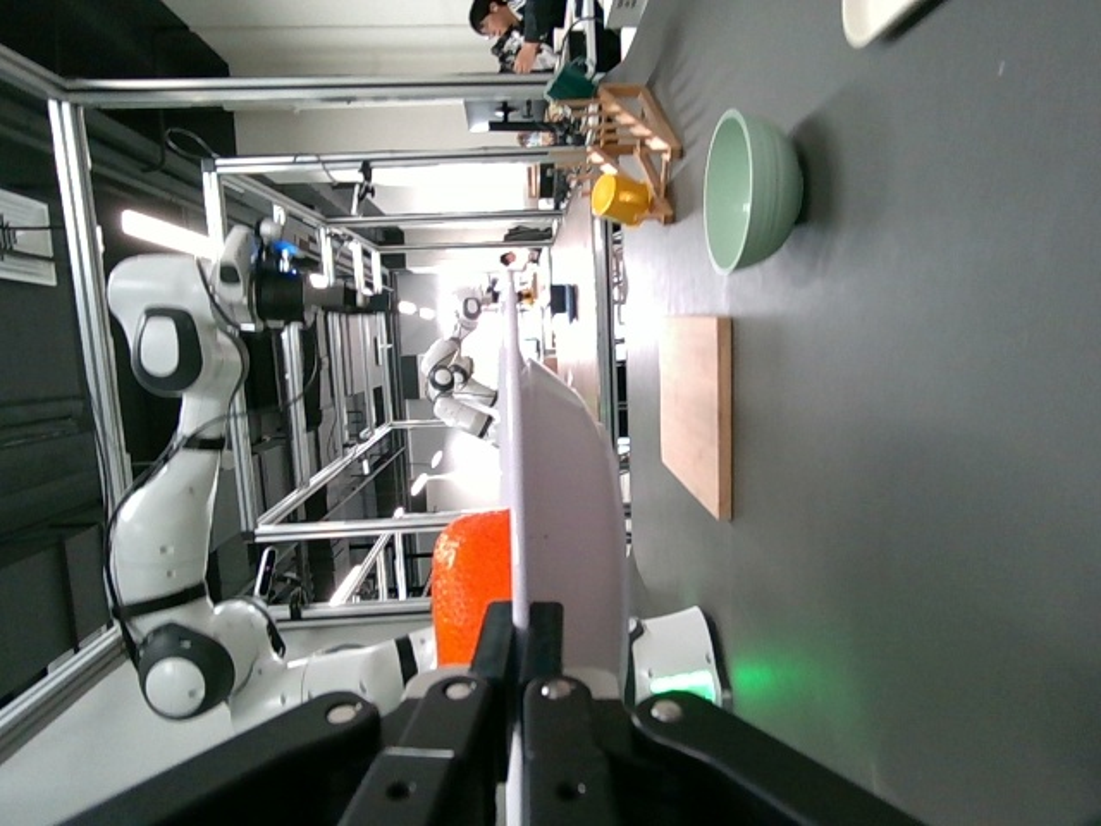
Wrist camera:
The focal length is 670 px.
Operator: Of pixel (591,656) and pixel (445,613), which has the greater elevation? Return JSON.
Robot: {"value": "pixel (445,613)"}
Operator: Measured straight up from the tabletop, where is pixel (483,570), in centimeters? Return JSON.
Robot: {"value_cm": 25.2}
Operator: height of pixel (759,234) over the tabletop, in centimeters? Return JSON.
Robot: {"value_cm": 4.5}
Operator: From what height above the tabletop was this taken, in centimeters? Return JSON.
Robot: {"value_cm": 23.7}
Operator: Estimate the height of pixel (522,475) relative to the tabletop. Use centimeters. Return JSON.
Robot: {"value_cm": 23.8}
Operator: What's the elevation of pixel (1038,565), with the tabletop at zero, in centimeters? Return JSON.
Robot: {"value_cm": 0.0}
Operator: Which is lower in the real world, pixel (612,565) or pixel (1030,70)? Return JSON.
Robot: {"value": "pixel (1030,70)"}
